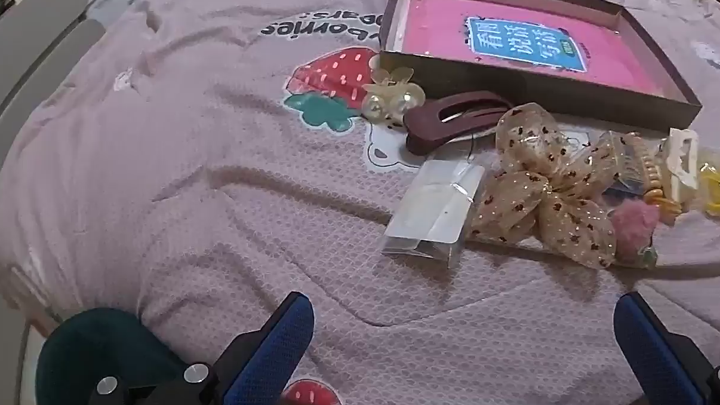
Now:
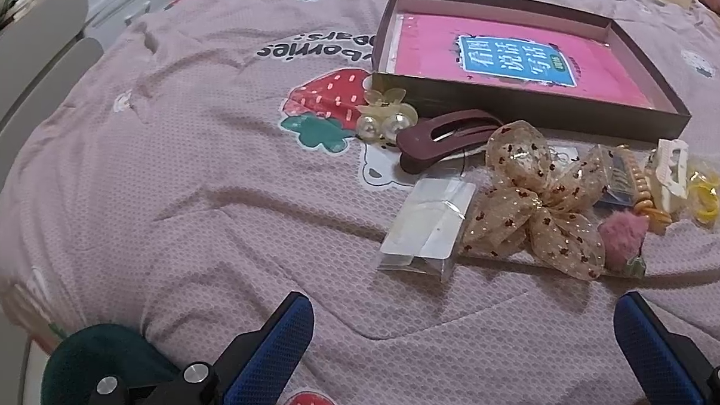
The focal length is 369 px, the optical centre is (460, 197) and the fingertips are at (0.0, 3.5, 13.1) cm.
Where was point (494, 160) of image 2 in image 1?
[504, 143]
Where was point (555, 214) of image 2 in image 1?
[566, 200]
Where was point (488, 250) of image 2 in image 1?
[496, 235]
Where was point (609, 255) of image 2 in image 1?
[620, 244]
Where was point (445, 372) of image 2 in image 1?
[449, 361]
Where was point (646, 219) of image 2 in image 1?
[657, 208]
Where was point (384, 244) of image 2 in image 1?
[389, 226]
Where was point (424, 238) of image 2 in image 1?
[431, 221]
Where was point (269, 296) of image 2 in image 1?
[269, 280]
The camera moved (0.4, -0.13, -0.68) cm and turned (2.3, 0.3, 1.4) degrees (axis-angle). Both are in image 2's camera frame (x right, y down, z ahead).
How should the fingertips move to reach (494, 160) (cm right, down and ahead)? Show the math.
Match in image 1: (504, 143)
Lens distortion: small
With the camera's turn undone = (504, 143) rotated by (-2.3, -0.3, -1.4) degrees = (501, 157)
Disparity in x = 501 - 494 = 7 px, too small to triangulate
Depth by eye ~ 22.8 cm
Right of the camera = (x - centre x) * depth / focal length = (494 - 460) * 22.8 / 369 = 2.1 cm
Down from the camera = (y - centre y) * depth / focal length = (160 - 197) * 22.8 / 369 = -2.3 cm
From the fingertips = (right, down, depth) - fingertips = (2.1, -2.3, 22.8) - (0.0, 3.5, 13.1) = (2.1, -5.8, 9.7) cm
Between the fingers? no
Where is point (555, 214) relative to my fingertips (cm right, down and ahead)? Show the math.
Match in image 1: (566, 200)
Lens distortion: small
With the camera's turn undone = (566, 200) rotated by (-2.3, -0.3, -1.4) degrees = (564, 212)
Disparity in x = 564 - 555 = 9 px, too small to triangulate
Depth by eye ~ 22.4 cm
Right of the camera = (x - centre x) * depth / focal length = (555 - 460) * 22.4 / 369 = 5.8 cm
Down from the camera = (y - centre y) * depth / focal length = (214 - 197) * 22.4 / 369 = 1.0 cm
From the fingertips = (right, down, depth) - fingertips = (5.8, 1.0, 22.4) - (0.0, 3.5, 13.1) = (5.8, -2.5, 9.3) cm
Between the fingers? no
